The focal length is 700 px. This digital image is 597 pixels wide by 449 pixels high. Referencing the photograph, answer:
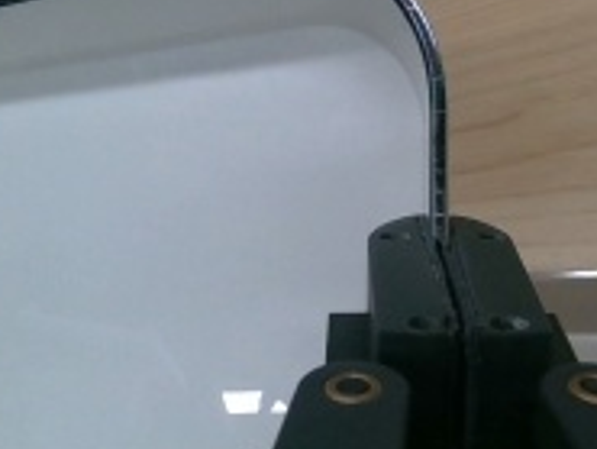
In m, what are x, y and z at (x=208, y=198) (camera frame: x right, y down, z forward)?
(-0.019, -0.005, 0.154)

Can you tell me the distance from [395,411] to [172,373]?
3.64 inches

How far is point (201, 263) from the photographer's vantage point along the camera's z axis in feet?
0.496

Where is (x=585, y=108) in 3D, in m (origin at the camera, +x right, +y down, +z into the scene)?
(0.082, -0.033, 0.193)

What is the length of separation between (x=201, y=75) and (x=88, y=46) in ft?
0.097

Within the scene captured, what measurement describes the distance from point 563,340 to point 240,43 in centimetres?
10.1

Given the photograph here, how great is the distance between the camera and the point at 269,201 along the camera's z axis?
0.144 meters

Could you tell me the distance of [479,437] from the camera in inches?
2.87

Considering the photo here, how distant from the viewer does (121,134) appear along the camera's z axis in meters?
0.171

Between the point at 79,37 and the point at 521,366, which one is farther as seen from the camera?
the point at 79,37

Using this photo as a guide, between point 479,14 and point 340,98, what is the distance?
0.378ft

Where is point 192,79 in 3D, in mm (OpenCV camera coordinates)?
(-24, -33, 164)

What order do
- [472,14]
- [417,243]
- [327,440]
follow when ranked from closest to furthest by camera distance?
[327,440]
[417,243]
[472,14]

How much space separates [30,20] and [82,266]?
5.6 cm

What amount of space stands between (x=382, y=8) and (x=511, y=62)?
4.20 inches

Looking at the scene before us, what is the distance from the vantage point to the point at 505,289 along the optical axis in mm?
81

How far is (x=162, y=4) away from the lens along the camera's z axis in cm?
14.9

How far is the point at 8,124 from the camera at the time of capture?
0.184 m

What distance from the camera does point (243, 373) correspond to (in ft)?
0.454

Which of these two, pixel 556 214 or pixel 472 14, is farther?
pixel 472 14

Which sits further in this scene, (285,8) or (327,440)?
(285,8)

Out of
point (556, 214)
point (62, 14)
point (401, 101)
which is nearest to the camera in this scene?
point (401, 101)

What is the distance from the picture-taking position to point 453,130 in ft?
0.706
